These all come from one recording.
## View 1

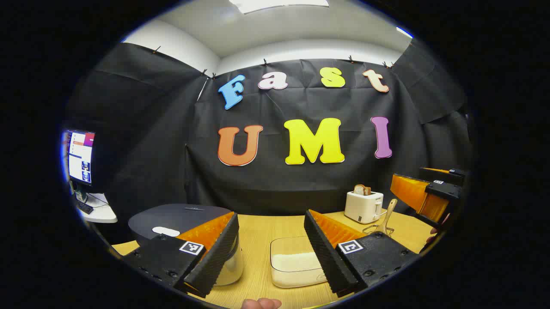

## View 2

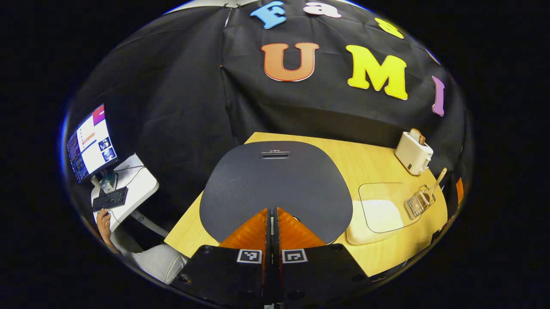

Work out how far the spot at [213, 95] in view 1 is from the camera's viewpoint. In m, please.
0.969 m

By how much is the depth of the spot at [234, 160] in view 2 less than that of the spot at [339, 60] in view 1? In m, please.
0.528 m

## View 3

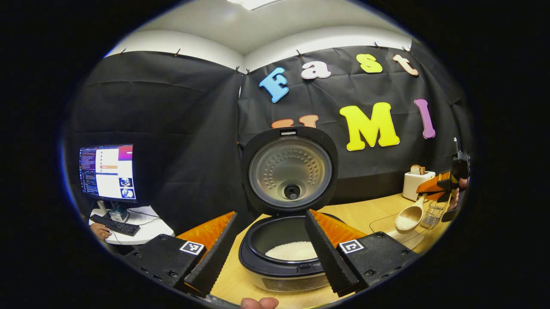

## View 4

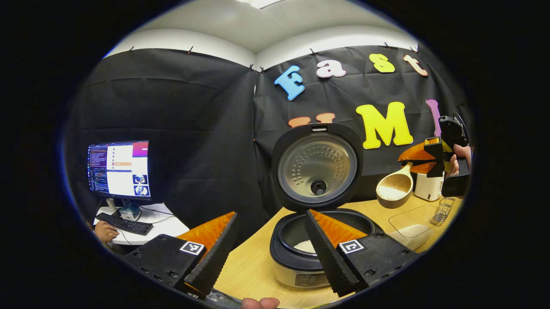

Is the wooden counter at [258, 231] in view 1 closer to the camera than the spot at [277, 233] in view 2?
no

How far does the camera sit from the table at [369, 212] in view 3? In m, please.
0.464 m

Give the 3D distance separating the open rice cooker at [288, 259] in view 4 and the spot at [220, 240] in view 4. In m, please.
0.147 m

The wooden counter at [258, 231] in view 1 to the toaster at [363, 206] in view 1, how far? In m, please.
0.471 m

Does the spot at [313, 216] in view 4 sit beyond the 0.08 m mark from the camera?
yes

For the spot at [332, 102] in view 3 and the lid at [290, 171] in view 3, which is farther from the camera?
the spot at [332, 102] in view 3

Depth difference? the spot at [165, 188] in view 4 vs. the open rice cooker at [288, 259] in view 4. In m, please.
0.419 m

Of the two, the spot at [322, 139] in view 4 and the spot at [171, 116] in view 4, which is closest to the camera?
the spot at [322, 139] in view 4

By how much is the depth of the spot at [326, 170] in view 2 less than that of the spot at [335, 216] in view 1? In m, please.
0.437 m

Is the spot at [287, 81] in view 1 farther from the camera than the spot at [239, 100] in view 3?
no

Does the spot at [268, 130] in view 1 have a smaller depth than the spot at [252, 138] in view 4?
yes

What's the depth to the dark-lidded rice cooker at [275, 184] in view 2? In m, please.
0.164 m

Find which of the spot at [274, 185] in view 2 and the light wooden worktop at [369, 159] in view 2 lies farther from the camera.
the light wooden worktop at [369, 159] in view 2

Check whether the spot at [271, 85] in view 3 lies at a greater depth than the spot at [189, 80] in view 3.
yes

